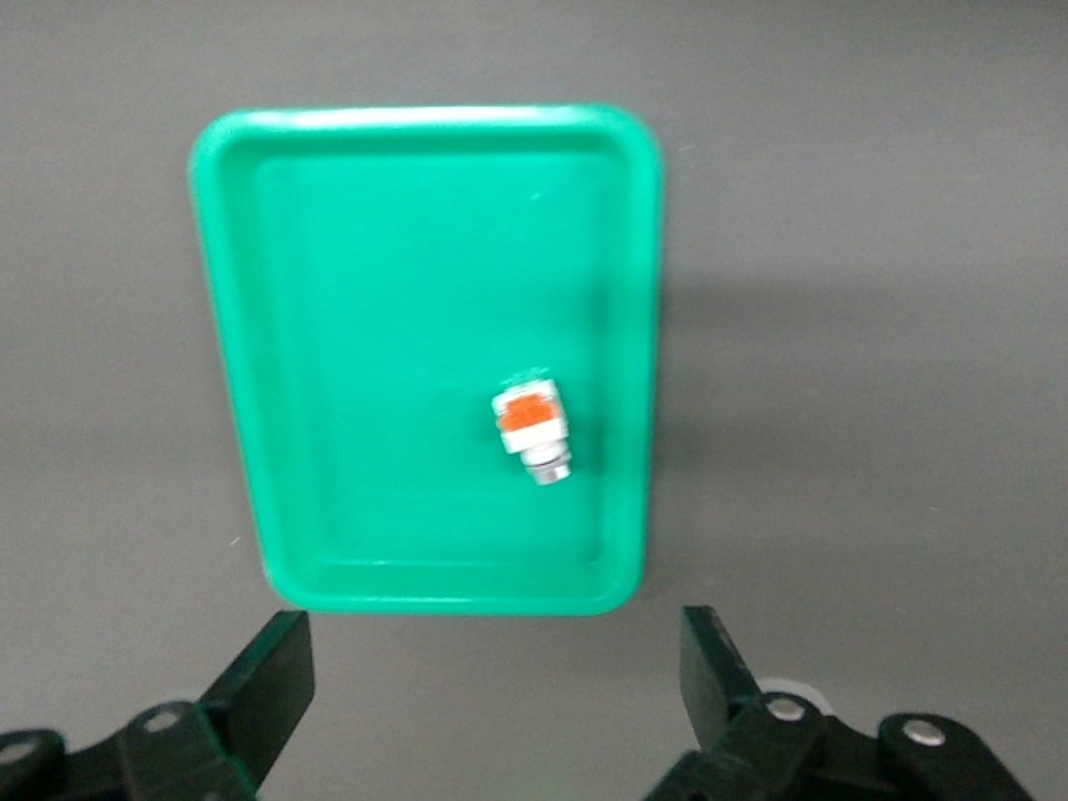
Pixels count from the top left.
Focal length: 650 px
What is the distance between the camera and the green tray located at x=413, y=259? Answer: 40.4 cm
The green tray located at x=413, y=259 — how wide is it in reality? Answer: 26.8 cm
